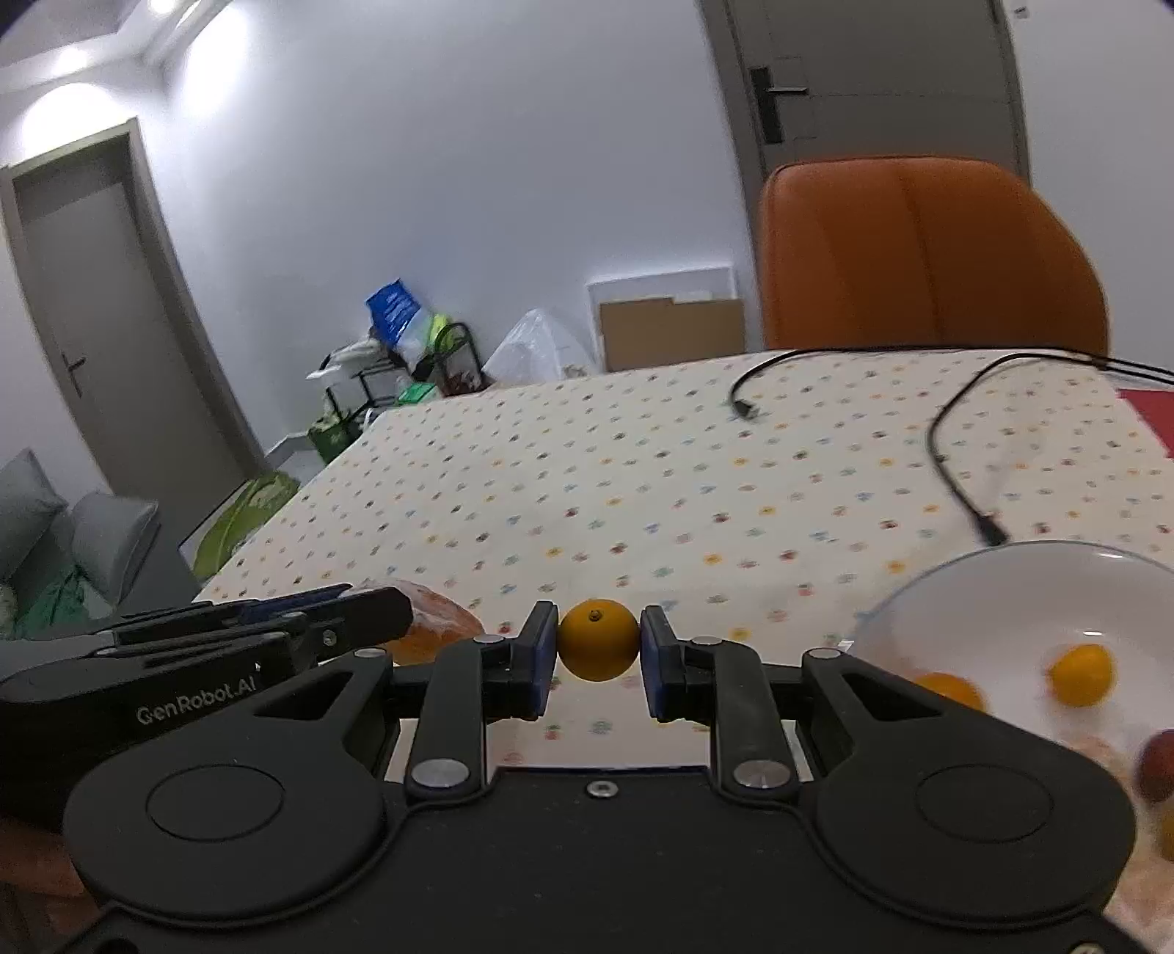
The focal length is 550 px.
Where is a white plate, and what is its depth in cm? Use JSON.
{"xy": [992, 617], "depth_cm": 16.1}
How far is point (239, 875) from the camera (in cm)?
3.3
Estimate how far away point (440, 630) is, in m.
0.189
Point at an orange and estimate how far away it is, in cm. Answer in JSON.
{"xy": [596, 634], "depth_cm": 12.8}
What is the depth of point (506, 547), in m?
0.311
